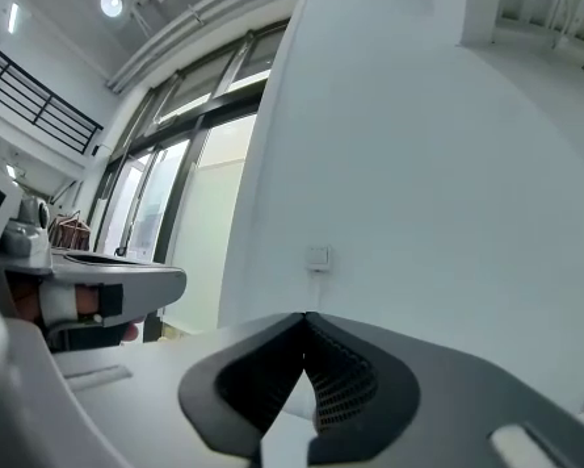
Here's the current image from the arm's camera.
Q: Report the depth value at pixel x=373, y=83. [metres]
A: 0.709 metres.
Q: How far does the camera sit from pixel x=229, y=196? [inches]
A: 50.4 inches.
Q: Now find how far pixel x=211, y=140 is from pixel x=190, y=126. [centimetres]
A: 39.0 centimetres.
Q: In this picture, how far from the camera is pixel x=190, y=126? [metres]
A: 1.694 metres.
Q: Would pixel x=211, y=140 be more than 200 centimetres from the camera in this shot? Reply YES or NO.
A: NO.
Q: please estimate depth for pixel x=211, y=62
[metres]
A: 2.333 metres.
